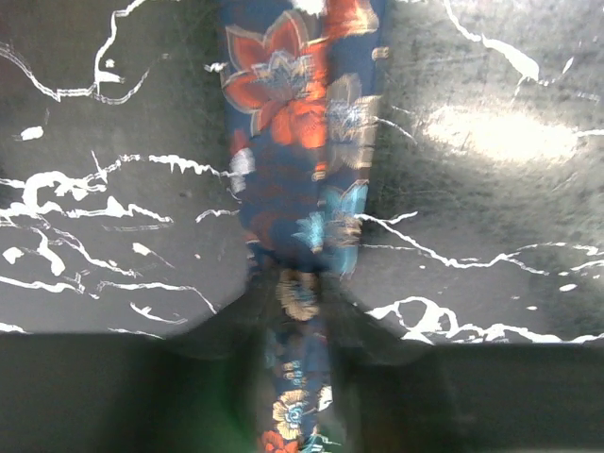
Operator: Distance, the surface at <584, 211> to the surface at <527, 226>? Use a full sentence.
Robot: The surface at <527, 226> lies at a distance from the surface at <584, 211> of about 0.7 inches.
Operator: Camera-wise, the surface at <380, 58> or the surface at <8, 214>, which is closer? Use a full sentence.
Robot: Between the surface at <380, 58> and the surface at <8, 214>, the one closer to the camera is the surface at <380, 58>.
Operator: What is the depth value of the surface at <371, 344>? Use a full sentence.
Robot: The camera is separated from the surface at <371, 344> by 2.9 inches.
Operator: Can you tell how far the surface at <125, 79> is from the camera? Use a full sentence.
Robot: In camera coordinates, the surface at <125, 79> has a depth of 4.8 inches.
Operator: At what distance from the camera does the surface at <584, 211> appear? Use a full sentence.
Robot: The distance from the camera to the surface at <584, 211> is 4.9 inches.
